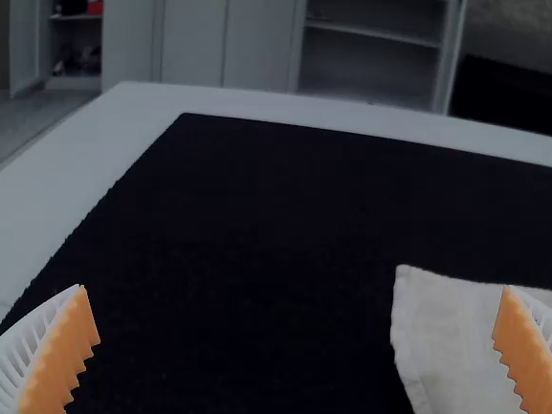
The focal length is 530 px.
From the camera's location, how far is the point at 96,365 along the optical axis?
1.141ft

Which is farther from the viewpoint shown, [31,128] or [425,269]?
[31,128]

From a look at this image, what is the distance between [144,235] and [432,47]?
3.370 metres

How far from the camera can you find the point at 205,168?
68.0 cm

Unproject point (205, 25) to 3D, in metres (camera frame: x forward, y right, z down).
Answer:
(3.430, -0.501, -1.259)

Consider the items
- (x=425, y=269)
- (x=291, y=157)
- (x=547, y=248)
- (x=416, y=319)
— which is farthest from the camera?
(x=291, y=157)

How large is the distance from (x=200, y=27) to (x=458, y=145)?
2918mm

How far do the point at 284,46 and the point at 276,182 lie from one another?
9.736 feet

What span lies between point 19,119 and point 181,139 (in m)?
2.880

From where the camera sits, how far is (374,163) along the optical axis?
757 millimetres

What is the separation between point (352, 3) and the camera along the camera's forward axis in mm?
3659

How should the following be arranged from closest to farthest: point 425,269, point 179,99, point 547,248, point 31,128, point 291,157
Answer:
point 425,269 < point 547,248 < point 291,157 < point 179,99 < point 31,128

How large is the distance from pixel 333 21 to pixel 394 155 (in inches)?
126.46

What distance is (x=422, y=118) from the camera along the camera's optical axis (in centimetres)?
103.2

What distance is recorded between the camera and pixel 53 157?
70.9 centimetres

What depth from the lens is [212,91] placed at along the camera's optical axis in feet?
3.517

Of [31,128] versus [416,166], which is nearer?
[416,166]

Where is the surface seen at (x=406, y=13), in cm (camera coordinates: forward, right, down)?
(363.3, 96.5, -146.3)

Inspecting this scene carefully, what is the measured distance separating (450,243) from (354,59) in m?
3.563

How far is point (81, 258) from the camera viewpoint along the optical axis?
46.6 cm

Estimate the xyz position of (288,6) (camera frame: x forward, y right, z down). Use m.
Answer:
(3.299, 0.071, -1.344)

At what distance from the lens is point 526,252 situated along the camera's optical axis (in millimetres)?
561
